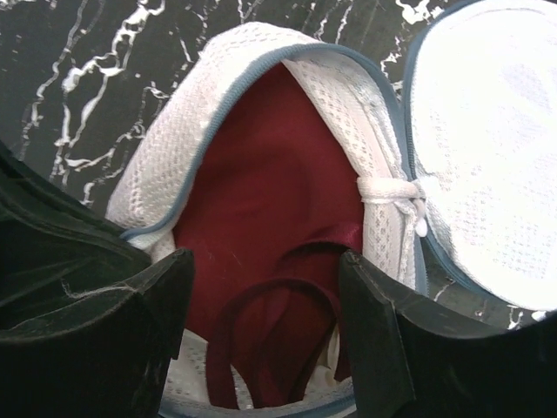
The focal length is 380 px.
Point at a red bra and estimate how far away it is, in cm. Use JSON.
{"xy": [268, 226], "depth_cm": 17.3}
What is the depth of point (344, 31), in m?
0.24
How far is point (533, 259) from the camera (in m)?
0.20
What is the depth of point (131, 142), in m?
0.28
